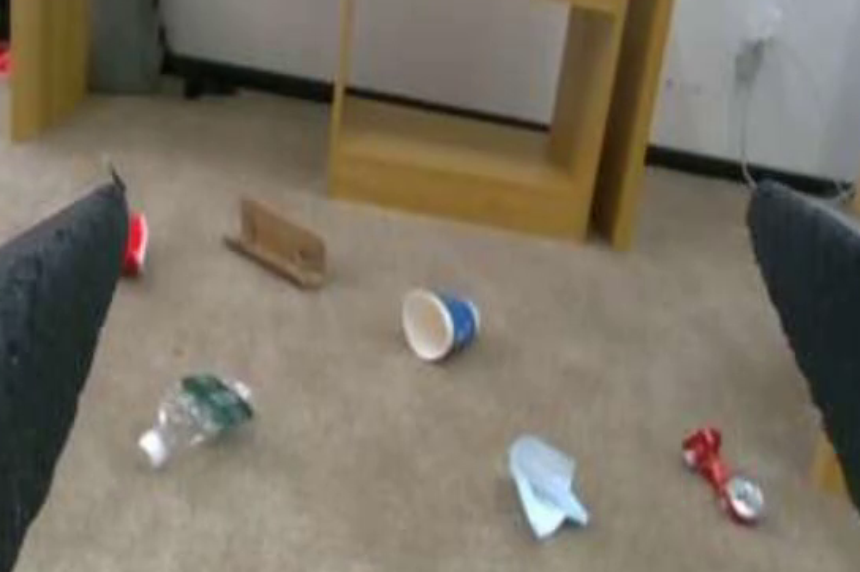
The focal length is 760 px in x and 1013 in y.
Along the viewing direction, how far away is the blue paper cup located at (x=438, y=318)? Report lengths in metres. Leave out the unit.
1.183
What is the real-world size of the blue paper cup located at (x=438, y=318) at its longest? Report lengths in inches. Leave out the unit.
4.8
